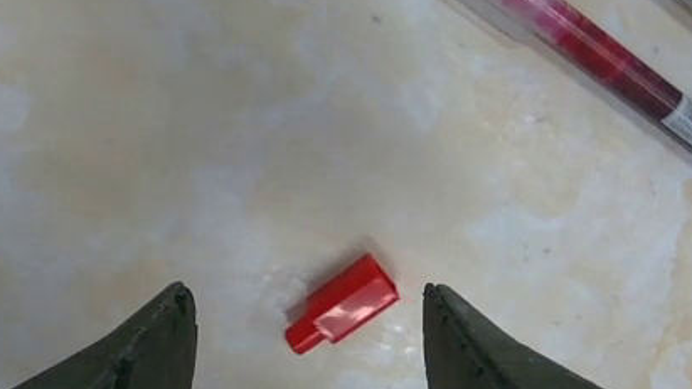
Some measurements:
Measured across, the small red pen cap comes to 1.6 cm.
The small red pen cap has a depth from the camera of 18.0 cm.
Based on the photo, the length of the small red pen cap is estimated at 3.4 cm.
